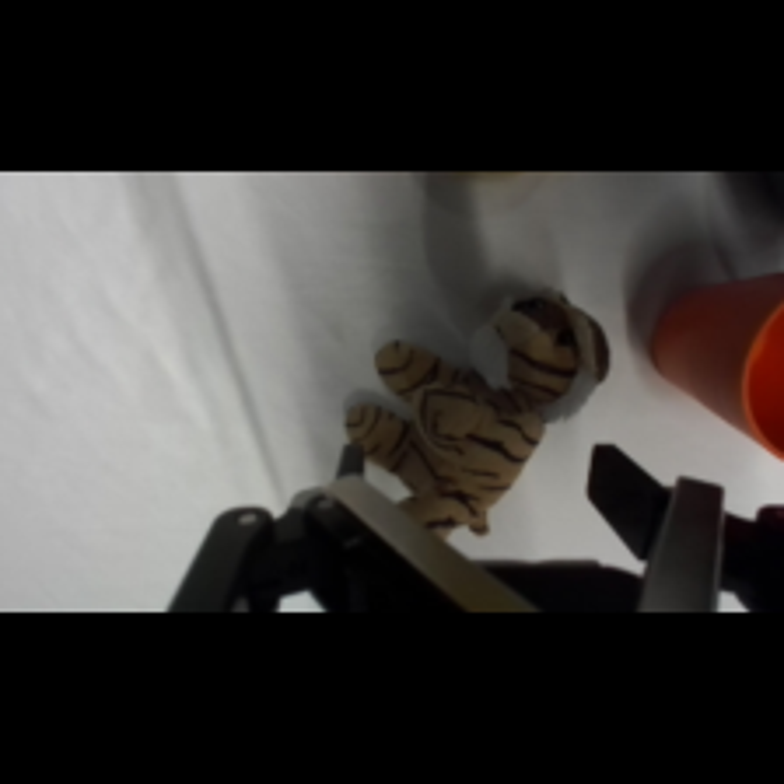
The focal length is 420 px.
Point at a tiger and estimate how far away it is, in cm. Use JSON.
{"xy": [474, 411], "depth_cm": 17.6}
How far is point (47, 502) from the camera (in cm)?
26.8
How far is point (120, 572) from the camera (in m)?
0.281
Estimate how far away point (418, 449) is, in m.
0.220
